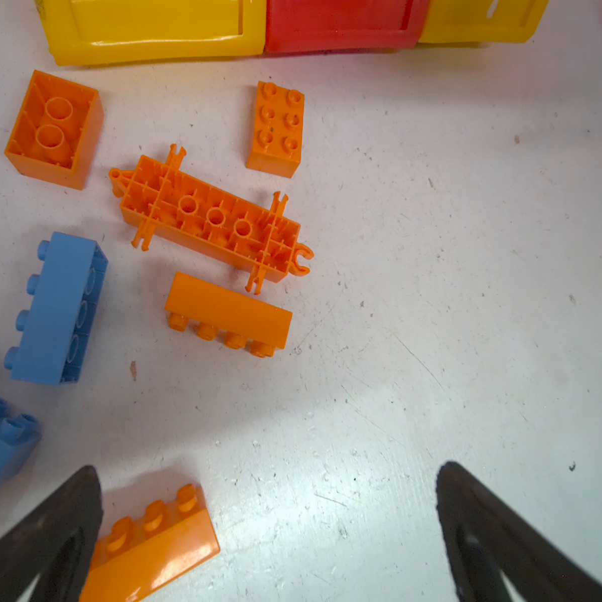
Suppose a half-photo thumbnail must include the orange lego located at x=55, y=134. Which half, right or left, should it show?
Left.
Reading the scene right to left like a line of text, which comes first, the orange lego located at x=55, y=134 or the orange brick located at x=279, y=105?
The orange brick.
